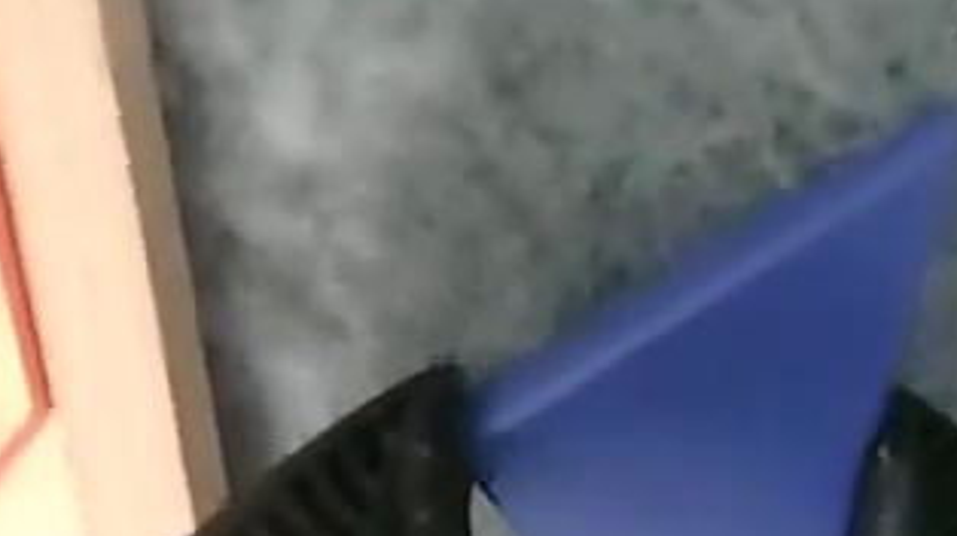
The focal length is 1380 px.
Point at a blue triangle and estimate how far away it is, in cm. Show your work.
Pixel: (668, 455)
Opposite edges: (528, 359), (861, 458)
Apparent size = sqrt((861 - 528)**2 + (458 - 359)**2) = 347 px
Physical size ~ 2.7 cm
Depth = focal length * physical size / apparent size = 1380 * 2.7 / 347 = 10.7 cm
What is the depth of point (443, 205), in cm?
11.2
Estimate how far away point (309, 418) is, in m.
0.12
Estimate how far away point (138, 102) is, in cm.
10.3
